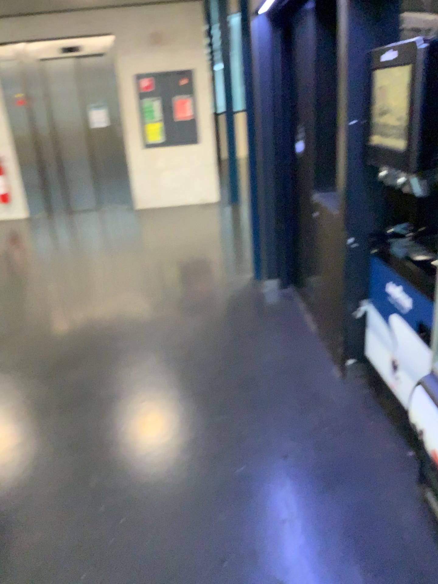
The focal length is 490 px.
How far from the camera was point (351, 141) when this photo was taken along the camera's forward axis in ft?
6.95

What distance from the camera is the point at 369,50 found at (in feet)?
6.52

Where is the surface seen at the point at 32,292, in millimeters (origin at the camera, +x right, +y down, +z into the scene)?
(-1592, 55, 4195)

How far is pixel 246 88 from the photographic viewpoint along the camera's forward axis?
10.7 ft

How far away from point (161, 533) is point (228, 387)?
953 millimetres

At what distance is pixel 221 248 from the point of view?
4.98 metres

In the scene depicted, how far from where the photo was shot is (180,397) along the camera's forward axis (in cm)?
251

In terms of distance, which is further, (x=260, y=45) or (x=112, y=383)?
(x=260, y=45)

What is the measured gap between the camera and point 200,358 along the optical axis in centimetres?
289

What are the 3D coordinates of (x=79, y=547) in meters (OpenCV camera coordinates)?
(-0.47, 0.90, 1.68)

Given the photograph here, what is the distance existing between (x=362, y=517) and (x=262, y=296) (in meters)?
2.15

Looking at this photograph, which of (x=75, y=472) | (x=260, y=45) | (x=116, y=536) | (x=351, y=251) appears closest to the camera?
(x=116, y=536)

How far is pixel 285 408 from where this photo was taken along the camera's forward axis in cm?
236

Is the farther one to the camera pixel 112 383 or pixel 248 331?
pixel 248 331

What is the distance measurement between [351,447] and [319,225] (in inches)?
44.5

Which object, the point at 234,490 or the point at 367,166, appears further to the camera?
the point at 367,166

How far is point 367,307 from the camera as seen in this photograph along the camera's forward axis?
215 centimetres

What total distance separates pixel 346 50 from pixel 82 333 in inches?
92.5

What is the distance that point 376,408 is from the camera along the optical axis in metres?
2.29

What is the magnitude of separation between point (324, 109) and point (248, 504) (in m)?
1.94

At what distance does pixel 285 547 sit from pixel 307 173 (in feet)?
6.26

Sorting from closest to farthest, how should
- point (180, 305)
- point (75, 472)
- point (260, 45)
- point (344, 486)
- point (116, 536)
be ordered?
point (116, 536) → point (344, 486) → point (75, 472) → point (260, 45) → point (180, 305)

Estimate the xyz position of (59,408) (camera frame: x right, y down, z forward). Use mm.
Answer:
(-808, 625, 2496)
